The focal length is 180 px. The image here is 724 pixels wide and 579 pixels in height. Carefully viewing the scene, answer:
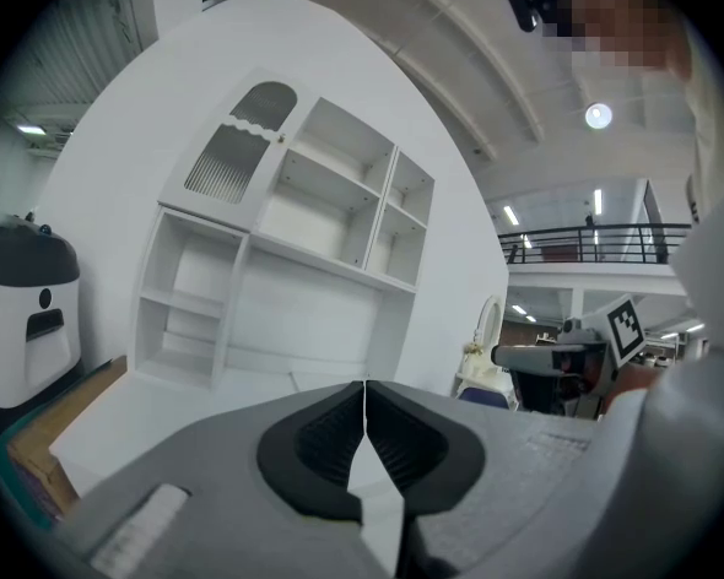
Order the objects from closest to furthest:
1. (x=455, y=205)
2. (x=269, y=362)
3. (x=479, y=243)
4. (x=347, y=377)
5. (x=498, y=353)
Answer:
(x=498, y=353)
(x=269, y=362)
(x=347, y=377)
(x=455, y=205)
(x=479, y=243)

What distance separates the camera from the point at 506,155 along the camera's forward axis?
12.418ft

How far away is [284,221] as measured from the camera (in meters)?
0.757

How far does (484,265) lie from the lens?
1.731 meters

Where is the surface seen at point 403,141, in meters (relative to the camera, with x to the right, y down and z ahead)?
(0.277, -1.032, 1.072)

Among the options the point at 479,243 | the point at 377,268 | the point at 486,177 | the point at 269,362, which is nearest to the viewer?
the point at 269,362

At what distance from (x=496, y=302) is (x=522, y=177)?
15.337ft

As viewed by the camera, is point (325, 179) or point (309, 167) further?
point (325, 179)

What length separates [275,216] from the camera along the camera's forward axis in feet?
2.417

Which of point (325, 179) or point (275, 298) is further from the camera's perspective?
point (275, 298)

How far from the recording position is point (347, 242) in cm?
86.1

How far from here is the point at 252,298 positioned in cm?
71.0

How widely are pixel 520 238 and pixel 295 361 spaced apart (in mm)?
6354

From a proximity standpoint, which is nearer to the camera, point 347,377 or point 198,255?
point 198,255

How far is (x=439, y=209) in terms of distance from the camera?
128.1cm

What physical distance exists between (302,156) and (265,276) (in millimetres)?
488

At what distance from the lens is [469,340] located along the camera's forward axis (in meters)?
1.636

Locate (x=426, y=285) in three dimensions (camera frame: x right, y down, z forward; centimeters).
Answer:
(44.0, -3.0, 122.2)

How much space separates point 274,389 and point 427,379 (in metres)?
1.142

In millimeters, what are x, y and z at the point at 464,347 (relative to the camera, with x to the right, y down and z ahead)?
(982, 563, 1593)

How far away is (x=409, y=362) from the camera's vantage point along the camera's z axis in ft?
3.876

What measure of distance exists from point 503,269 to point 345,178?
2.449m

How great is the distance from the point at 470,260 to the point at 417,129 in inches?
48.05
